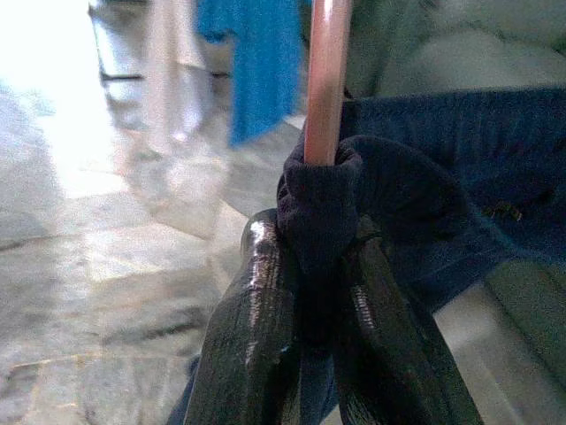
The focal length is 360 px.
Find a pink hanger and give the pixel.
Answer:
[327, 81]

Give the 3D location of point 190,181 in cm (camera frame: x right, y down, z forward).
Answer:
(-28.6, -9.1, 105.6)

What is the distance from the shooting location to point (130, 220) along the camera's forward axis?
94.2cm

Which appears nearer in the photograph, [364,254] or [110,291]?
[364,254]

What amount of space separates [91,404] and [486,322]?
3.037 ft

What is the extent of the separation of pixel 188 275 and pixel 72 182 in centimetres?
44.5

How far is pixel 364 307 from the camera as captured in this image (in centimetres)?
6.1

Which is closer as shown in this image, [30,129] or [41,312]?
[41,312]

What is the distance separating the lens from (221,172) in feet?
3.609

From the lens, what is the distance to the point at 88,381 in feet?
2.295

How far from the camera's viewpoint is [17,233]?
2.869 feet

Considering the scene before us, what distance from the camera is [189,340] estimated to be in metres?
0.782

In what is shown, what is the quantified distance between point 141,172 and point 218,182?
22.6 cm

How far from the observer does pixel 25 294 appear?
0.794 m

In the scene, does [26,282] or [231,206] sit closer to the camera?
[26,282]

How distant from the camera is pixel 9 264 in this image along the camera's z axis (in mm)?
830

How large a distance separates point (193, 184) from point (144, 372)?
52.1 centimetres

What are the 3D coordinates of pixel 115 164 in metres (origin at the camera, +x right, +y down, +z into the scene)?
(-0.510, -0.144, 1.055)
